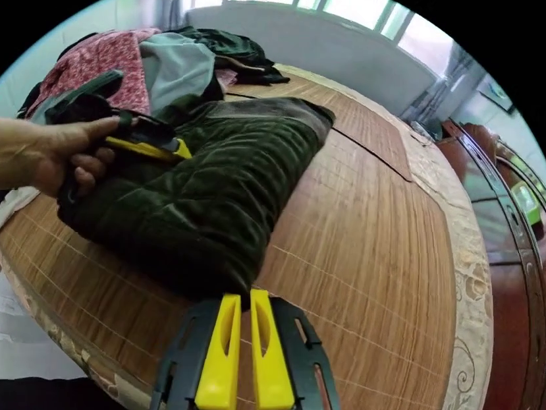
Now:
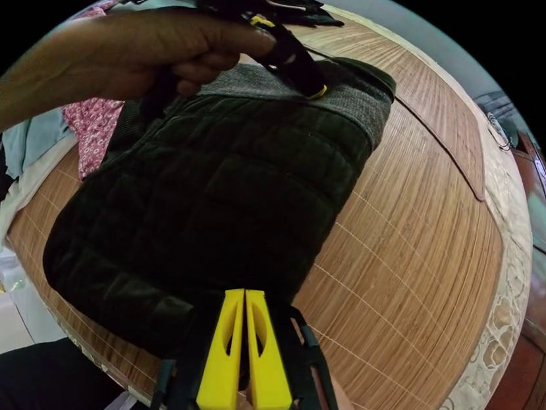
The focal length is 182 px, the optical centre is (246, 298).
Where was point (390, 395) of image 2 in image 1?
[404, 334]
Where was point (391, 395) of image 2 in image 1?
[405, 333]
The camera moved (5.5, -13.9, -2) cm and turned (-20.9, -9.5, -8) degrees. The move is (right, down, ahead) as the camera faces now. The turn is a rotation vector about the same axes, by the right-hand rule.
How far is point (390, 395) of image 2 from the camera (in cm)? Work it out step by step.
Match in image 1: (404, 334)
Lens distortion: too large to triangulate
Estimated depth ≈ 21.6 cm
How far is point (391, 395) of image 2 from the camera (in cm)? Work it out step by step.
Match in image 1: (405, 333)
Lens distortion: too large to triangulate
Estimated depth ≈ 21.5 cm
